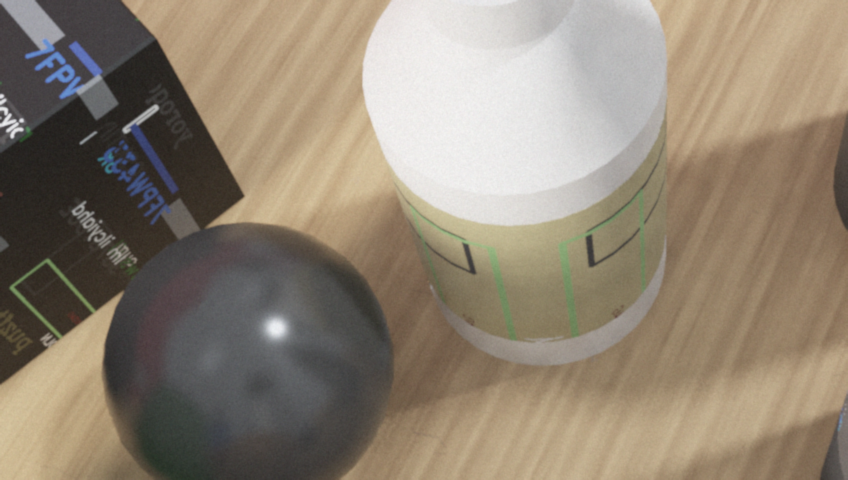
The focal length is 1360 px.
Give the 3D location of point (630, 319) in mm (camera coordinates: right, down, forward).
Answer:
(51, 19, 333)

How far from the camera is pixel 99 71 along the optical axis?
306 millimetres

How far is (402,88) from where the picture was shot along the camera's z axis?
264 mm

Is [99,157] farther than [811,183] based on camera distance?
No

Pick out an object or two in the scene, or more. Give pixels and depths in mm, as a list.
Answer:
- ball (248,359): 281 mm

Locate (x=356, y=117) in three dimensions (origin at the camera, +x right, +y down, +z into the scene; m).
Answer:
(-0.019, -0.034, 0.381)

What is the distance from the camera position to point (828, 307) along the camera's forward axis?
33.4 centimetres

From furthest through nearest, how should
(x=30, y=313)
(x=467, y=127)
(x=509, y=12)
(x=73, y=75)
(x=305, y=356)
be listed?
(x=30, y=313) → (x=73, y=75) → (x=305, y=356) → (x=467, y=127) → (x=509, y=12)

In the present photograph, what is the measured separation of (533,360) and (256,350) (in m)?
0.083

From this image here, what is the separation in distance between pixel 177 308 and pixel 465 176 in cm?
7.0

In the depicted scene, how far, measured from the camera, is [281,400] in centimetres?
28.3

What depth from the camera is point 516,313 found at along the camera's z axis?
0.312 m

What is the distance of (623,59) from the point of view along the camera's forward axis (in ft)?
0.851

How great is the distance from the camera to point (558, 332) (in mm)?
321

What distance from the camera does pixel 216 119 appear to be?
1.274ft

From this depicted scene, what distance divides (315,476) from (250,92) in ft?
0.447

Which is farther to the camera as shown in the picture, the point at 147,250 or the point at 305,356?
the point at 147,250

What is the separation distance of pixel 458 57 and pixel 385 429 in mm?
119
